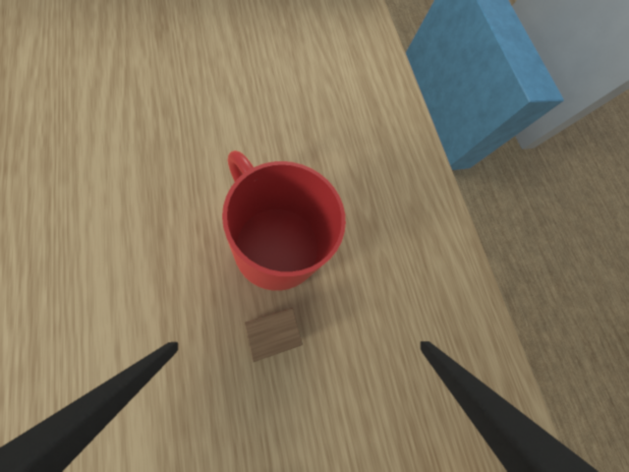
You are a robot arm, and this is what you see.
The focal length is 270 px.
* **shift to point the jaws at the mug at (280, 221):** 0.030m to the left, 0.045m up
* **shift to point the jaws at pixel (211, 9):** 0.127m to the left, 0.312m up
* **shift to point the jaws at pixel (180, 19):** 0.160m to the left, 0.289m up
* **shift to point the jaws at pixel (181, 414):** 0.100m to the left, 0.105m down
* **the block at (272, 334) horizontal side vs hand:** left
